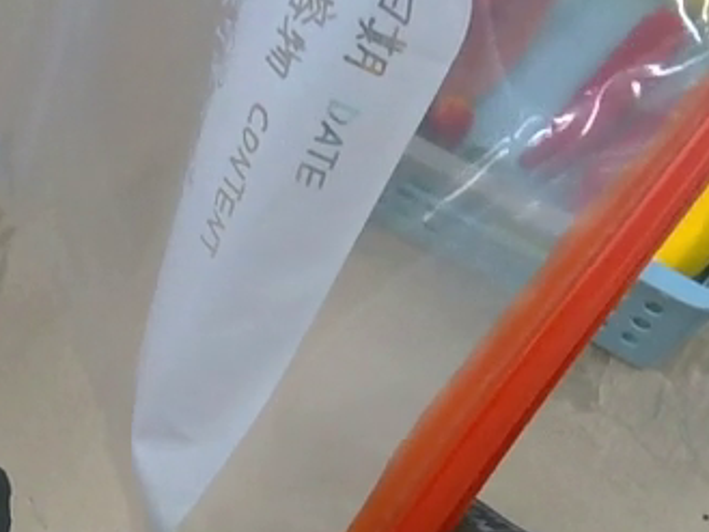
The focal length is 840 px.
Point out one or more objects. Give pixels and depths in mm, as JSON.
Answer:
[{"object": "zipper", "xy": [548, 326], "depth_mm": 115}]

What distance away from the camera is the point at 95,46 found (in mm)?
486

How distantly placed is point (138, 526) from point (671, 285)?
0.769 feet

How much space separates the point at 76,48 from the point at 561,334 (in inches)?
17.36

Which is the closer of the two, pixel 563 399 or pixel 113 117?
pixel 563 399

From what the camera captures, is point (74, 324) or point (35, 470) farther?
point (74, 324)

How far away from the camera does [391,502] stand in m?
0.115

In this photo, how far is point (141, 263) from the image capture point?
41.6 centimetres

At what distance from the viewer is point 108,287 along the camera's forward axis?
40.9cm

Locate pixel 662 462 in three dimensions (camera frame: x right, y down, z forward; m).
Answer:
(0.135, 0.087, 0.381)

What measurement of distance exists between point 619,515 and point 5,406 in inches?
11.00

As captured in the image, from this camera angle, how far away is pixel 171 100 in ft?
1.525

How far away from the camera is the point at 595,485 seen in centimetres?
37.3

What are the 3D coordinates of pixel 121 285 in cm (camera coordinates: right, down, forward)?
(-11.6, 0.9, 40.9)

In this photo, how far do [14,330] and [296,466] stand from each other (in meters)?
0.155

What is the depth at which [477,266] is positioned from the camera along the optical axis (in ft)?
1.374

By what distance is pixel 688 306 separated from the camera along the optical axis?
33.1cm
